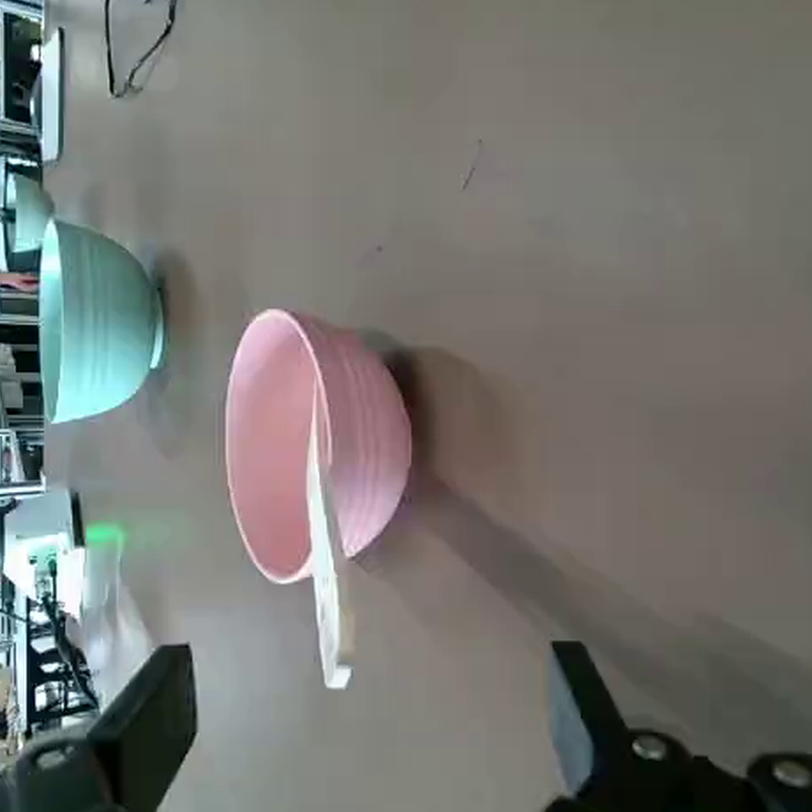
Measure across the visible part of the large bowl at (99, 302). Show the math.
Real span ≈ 16.6 cm
Edges: (101, 235), (101, 412)
Span in pixels = 412 - 235 = 177 px
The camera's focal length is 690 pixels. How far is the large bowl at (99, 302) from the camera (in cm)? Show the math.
Distance from the camera = focal length * real span / span in pixels = 690 * 16.6 / 177 = 64.7 cm
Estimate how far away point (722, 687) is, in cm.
18.5
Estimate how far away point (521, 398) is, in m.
0.250
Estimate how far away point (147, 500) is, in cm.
76.2
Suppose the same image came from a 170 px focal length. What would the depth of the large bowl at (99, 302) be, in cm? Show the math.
Distance from the camera = focal length * real span / span in pixels = 170 * 16.6 / 177 = 15.9 cm
